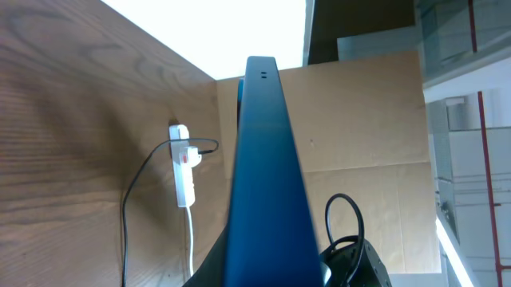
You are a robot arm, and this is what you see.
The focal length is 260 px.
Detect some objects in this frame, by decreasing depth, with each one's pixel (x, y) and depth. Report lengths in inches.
- brown cardboard sheet: [396, 202], 37.7 in
- brown cardboard sheet: [364, 112], 37.6 in
- white power plug: [190, 156], 25.0 in
- white power strip: [184, 156], 24.8 in

